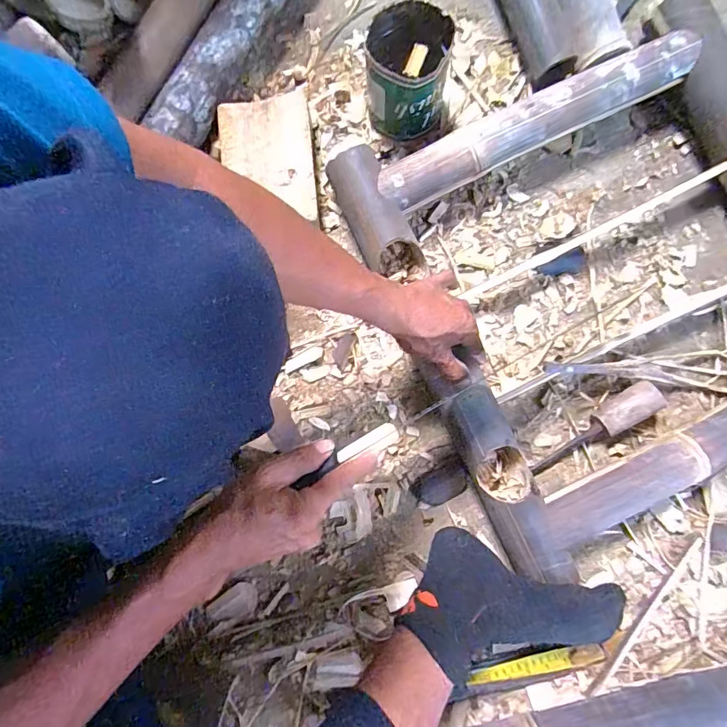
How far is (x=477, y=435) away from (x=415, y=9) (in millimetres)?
485

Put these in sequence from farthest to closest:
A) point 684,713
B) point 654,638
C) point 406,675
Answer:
point 654,638 → point 684,713 → point 406,675

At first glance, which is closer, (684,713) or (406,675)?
(406,675)

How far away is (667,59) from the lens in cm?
53.6

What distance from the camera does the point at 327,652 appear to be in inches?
21.23

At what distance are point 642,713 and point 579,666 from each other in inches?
2.86

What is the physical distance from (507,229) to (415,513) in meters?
0.390

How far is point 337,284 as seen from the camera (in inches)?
14.71

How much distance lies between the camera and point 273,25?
0.585m

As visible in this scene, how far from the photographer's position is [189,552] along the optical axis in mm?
330

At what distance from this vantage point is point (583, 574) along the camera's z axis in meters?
0.563

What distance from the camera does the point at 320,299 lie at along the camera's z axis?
1.263 feet

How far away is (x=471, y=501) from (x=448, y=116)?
50.7 cm

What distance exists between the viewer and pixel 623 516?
513mm

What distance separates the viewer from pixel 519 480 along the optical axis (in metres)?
0.556

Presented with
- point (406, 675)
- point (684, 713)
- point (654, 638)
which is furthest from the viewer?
point (654, 638)

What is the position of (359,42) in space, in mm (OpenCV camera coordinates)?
(-5, -443, 623)

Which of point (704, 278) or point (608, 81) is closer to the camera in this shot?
point (608, 81)

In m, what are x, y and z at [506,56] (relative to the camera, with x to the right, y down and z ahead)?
(0.195, -0.418, 0.615)

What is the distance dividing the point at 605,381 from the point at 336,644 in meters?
0.468

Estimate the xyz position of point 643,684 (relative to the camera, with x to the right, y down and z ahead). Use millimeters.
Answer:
(332, 379, 533)

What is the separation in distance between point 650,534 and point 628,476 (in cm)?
11.4
